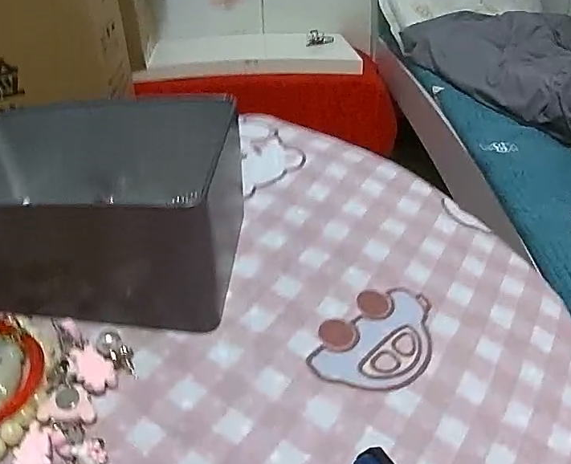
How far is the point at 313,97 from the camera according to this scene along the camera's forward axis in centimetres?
141.2

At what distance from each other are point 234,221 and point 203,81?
47.93 inches

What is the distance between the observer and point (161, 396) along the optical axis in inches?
7.15

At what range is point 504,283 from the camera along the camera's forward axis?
24.3cm

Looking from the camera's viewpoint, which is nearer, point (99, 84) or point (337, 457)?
point (337, 457)

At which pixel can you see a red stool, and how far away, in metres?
[281, 93], 1.395 metres

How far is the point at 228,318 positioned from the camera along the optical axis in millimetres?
216

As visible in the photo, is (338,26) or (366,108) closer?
(366,108)

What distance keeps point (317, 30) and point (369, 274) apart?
1574 mm

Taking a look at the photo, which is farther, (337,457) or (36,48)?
(36,48)

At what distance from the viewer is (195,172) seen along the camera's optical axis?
0.266m

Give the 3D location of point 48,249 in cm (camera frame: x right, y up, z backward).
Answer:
(-9.4, -0.5, -18.2)

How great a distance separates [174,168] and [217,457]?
6.23 inches

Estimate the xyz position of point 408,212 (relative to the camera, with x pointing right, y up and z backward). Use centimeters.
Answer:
(7.2, 1.3, -28.2)

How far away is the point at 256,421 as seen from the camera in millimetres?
176

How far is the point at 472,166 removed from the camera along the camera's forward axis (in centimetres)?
97.4

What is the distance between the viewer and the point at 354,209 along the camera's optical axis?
0.278 m

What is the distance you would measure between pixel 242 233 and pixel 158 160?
0.196ft
